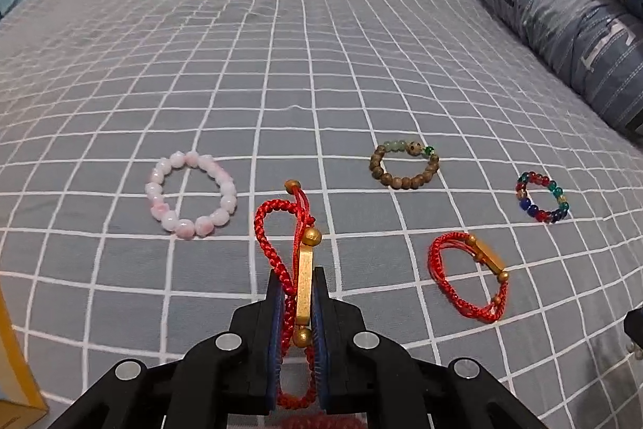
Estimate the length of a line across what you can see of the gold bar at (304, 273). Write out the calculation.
True size: about 2.9 cm
Opposite edges: (302, 325), (306, 245)
Size in the image = sqrt((306 - 302)^2 + (325 - 245)^2) = 80 px
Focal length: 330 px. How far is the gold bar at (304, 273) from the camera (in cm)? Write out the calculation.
Distance = focal length * true size / size in the image = 330 * 2.9 / 80 = 12.0 cm
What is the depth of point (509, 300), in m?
0.177
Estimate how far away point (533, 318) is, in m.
0.169
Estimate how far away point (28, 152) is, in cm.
23.2
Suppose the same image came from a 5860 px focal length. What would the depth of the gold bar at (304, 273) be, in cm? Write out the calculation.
Distance = focal length * true size / size in the image = 5860 * 2.9 / 80 = 212.4 cm
